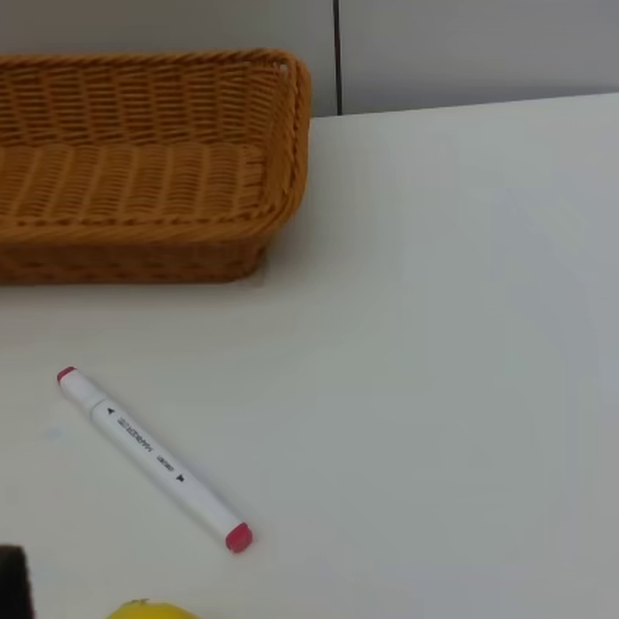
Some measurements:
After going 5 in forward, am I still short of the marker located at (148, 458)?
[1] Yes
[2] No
[1] Yes
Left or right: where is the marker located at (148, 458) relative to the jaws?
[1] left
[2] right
[1] left
